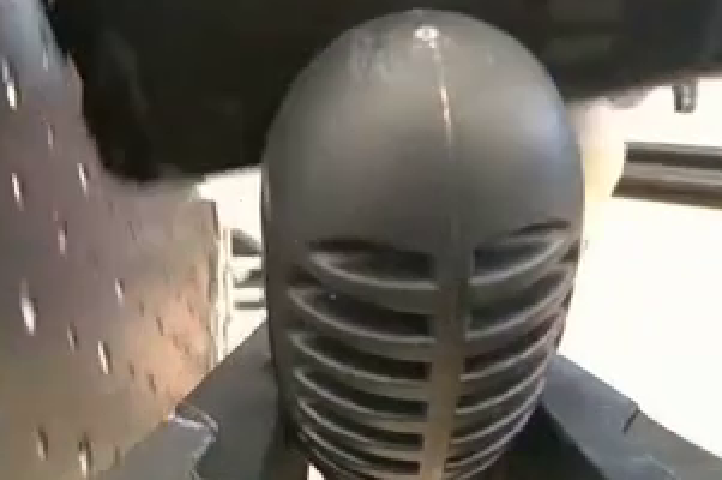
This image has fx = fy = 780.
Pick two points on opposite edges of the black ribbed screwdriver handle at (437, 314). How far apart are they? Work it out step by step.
True span ≈ 2.6 cm
Edges: (269, 314), (567, 314)
Span in pixels = 567 - 269 = 298 px
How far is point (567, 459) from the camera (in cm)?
6.8
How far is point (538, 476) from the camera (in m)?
0.074
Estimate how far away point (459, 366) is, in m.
0.065
